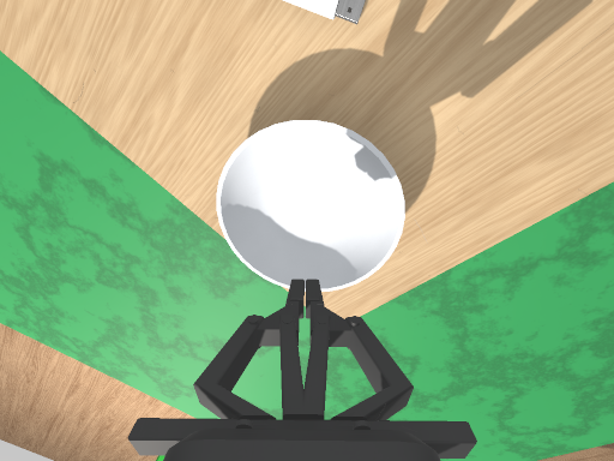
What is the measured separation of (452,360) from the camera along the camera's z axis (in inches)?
9.65

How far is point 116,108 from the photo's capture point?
167 millimetres

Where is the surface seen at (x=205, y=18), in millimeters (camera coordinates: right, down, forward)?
(-55, -115, 137)

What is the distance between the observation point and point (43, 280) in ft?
0.867

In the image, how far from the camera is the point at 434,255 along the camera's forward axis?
0.190 meters

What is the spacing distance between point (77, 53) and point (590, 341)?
43.2 cm

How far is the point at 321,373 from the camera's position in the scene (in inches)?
3.62

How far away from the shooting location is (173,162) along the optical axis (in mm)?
181

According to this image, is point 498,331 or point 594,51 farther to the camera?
point 498,331

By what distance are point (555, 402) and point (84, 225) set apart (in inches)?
18.98

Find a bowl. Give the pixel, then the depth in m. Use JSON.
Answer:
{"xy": [311, 204], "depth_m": 0.178}

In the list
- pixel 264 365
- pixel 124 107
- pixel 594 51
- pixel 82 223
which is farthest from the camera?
pixel 264 365

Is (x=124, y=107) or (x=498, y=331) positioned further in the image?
(x=498, y=331)

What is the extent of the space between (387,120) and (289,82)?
0.203 feet

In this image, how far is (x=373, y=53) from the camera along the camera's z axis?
0.135 meters

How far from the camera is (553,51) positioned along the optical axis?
126mm

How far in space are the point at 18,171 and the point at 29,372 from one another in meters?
2.547

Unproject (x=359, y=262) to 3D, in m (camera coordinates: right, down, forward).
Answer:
(0.037, 0.023, 0.181)
